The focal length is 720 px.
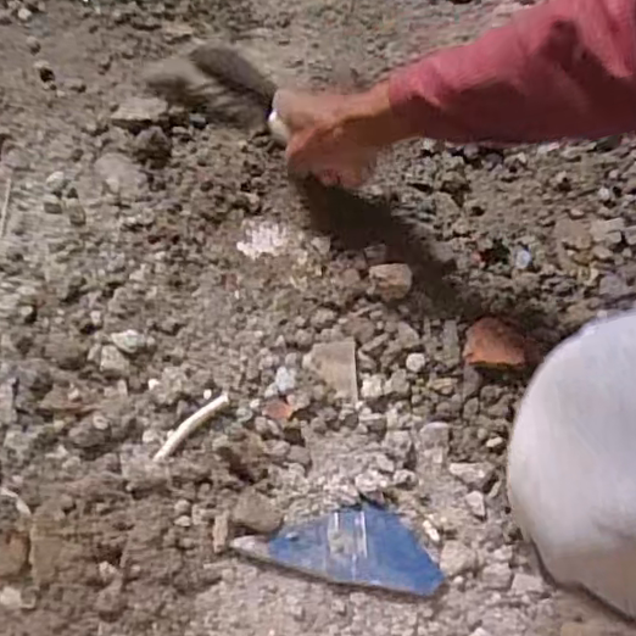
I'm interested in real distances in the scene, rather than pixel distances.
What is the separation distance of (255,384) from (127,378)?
0.104 meters

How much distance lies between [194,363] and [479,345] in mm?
243

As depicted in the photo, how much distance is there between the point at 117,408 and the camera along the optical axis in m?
0.575

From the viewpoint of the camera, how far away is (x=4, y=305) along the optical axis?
26.14 inches

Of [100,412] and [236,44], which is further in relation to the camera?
[236,44]

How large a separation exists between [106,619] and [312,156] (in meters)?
0.396

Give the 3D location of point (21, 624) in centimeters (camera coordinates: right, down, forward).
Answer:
(-19.6, 20.5, 49.5)

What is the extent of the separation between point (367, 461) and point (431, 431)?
0.199ft

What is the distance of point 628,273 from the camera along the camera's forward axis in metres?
0.675

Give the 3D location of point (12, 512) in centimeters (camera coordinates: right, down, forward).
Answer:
(-20.7, 13.3, 51.1)

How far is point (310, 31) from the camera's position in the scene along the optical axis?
0.889m

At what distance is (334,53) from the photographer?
0.868 m

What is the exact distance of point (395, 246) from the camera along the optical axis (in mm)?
686

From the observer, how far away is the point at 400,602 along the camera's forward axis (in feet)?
1.668

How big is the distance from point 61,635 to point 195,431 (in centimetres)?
16.9

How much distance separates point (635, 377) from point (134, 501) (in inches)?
16.02

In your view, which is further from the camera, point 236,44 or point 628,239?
point 236,44

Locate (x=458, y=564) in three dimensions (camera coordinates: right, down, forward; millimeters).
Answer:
(104, 183, 521)

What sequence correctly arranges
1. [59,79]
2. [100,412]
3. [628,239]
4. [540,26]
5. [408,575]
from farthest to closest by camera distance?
[59,79] > [628,239] > [100,412] > [408,575] > [540,26]

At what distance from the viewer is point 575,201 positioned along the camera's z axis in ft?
2.405

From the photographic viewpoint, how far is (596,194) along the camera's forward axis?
735mm

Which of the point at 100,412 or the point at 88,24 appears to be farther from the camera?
the point at 88,24

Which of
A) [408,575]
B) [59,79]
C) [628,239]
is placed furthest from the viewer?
[59,79]
